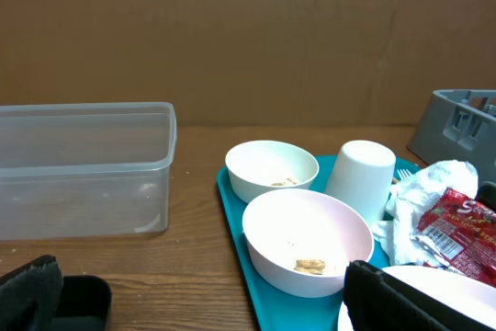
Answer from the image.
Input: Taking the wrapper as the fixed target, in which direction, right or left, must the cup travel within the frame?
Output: Right.
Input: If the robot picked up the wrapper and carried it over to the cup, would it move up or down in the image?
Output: Up.
